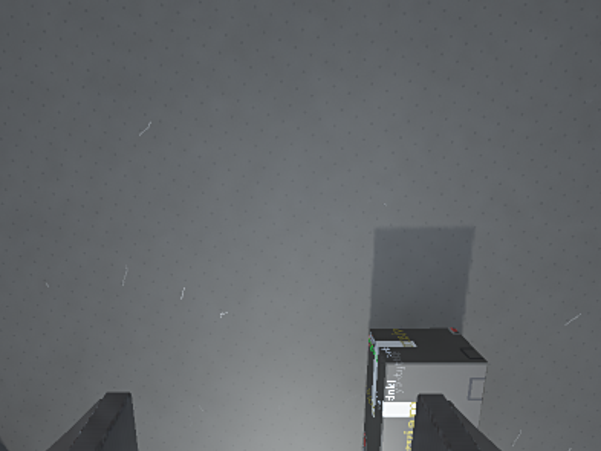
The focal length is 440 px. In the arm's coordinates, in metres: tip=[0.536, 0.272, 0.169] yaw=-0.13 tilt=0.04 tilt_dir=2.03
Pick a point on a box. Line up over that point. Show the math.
Box: pixel (393, 407)
Spot straight below the gripper: (278, 273)
Gap right in the picture ≈ 0.058 m
Gap up in the picture ≈ -0.056 m
Picture right, in the arm's axes = (cos(yaw), sin(yaw)) = (cos(-0.13), sin(-0.13)) = (0.992, -0.130)
Picture up, in the arm's axes = (-sin(yaw), cos(yaw)) = (0.130, 0.992)
Move = gap right * picture right + gap up * picture up = 0.058 * (0.992, -0.130) + (-0.056) * (0.130, 0.992) = (0.050, -0.063) m
Goal = tip + move = (0.536, 0.272) + (0.050, -0.063) = (0.586, 0.209) m
Distance to move = sqrt(0.050^2 + (-0.063)^2) = 0.080 m
Lined up before moving (within 0.02 m)? 0.080 >= 0.02, so no
